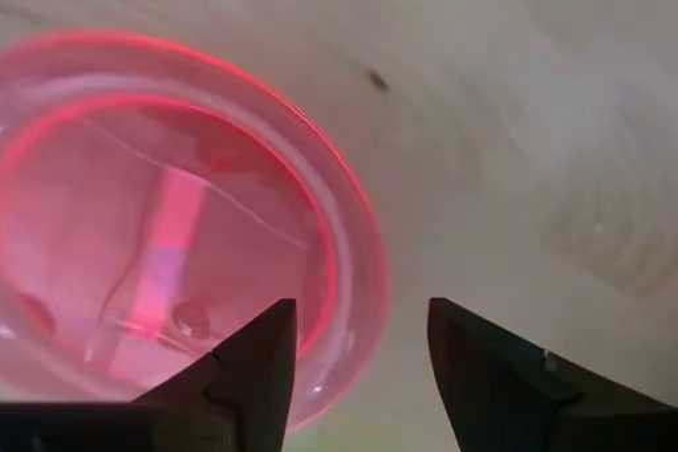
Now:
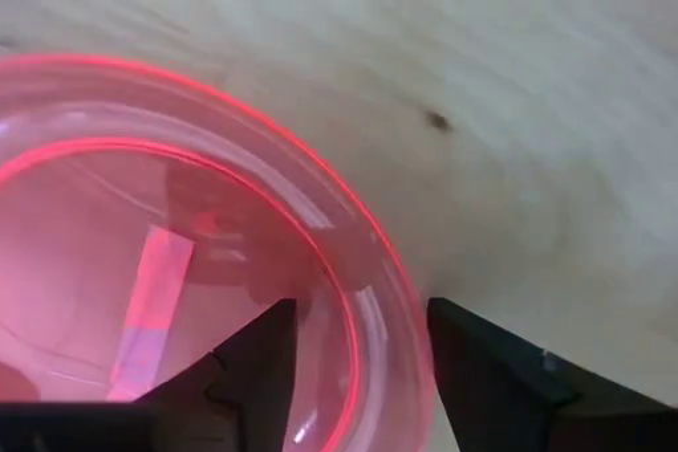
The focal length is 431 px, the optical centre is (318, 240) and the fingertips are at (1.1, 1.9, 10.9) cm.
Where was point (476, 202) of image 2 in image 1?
[410, 146]
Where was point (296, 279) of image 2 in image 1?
[287, 212]
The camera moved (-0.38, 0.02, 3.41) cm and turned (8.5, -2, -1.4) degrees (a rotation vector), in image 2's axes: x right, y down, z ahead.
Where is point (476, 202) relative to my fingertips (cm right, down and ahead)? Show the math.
In image 1: (410, 146)
Lens distortion: small
With the camera's turn undone = (410, 146) rotated by (-8.5, 2, 1.4) degrees = (425, 213)
Parallax in x = 425 − 476 = -51 px
Pixels from centre = 425 − 318 = 107 px
Depth = (focal length × move right − pixels from centre × move ahead) ÷ parallax = (431 × (-0.38) − 107 × 3.41) ÷ (-51) = (-163.78 − 364.87) ÷ (-51) = -528.65 ÷ (-51) = 10.4 cm
Right of the camera = (x − centre x) × depth ÷ focal length = (476 − 318) × 10.4 ÷ 431 = 3.8 cm
Down from the camera = (y − centre y) × depth ÷ focal length = (202 − 240) × 10.4 ÷ 431 = -0.9 cm
From the fingertips = (right, down, depth) − fingertips = (3.8, -0.9, 10.4) − (1.1, 1.9, 10.9) = (2.7, -2.8, -0.5) cm
Between the fingers? no
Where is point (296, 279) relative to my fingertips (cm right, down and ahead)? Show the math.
In image 1: (287, 212)
Lens distortion: small
With the camera's turn undone = (287, 212) rotated by (-8.5, 2, 1.4) degrees = (302, 275)
Parallax in x = 302 − 296 = 6 px, too small to triangulate
Depth by eye ≈ 11.5 cm
Right of the camera = (x − centre x) × depth ÷ focal length = (296 − 318) × 11.5 ÷ 431 = -0.6 cm
Down from the camera = (y − centre y) × depth ÷ focal length = (279 − 240) × 11.5 ÷ 431 = 1.0 cm
From the fingertips = (right, down, depth) − fingertips = (-0.6, 1.0, 11.5) − (1.1, 1.9, 10.9) = (-1.7, -0.9, 0.6) cm
Between the fingers? maybe
